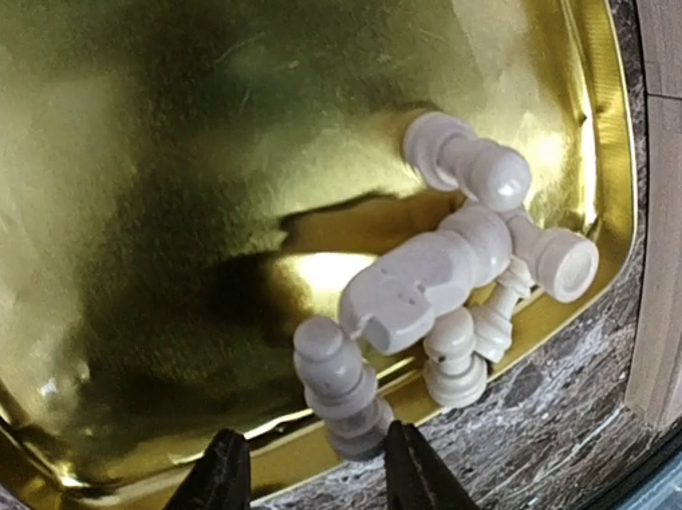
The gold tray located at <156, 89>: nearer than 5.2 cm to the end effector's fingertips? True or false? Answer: false
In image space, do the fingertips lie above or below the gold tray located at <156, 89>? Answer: below
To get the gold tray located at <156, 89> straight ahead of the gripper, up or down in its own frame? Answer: up
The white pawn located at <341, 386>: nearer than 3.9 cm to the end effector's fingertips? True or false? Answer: true
